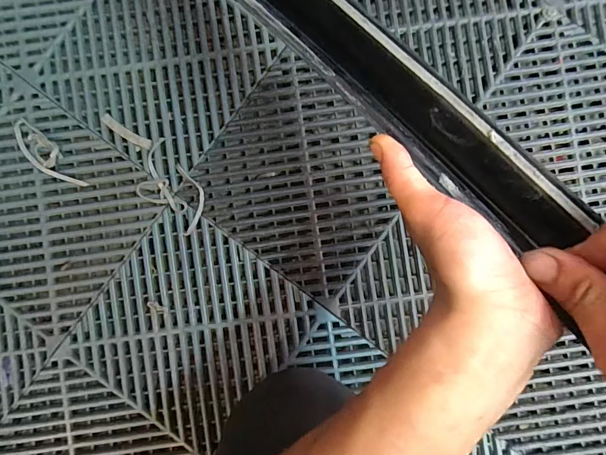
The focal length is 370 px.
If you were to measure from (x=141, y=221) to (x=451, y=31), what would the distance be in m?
0.388

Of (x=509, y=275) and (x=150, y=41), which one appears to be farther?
(x=150, y=41)

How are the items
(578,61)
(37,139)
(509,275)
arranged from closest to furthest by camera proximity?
(509,275), (37,139), (578,61)

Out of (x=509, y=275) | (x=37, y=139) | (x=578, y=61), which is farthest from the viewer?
(x=578, y=61)

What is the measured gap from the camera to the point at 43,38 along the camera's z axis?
0.370 metres

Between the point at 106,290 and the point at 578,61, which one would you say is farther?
the point at 578,61

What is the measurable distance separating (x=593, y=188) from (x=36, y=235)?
596 mm

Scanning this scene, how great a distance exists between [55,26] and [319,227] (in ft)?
1.165

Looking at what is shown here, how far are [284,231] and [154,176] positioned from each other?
0.492ft

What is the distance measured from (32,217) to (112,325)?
0.145 meters

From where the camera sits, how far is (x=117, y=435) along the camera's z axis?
36.9 centimetres

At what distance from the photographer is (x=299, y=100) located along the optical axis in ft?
1.285

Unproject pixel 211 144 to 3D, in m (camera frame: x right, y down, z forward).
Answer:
(-0.099, -0.088, 0.386)

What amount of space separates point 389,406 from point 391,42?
0.218 meters

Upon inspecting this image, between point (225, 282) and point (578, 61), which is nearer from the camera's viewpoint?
point (225, 282)

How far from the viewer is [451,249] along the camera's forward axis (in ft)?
0.639

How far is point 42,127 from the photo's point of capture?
0.368 m

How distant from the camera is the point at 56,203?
1.212ft

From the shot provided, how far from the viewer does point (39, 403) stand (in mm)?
364

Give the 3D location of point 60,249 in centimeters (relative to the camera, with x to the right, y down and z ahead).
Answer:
(-25.8, 2.3, 36.9)

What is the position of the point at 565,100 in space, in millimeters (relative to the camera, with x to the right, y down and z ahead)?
(276, -134, 418)

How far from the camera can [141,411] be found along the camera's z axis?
370 mm

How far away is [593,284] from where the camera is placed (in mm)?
189
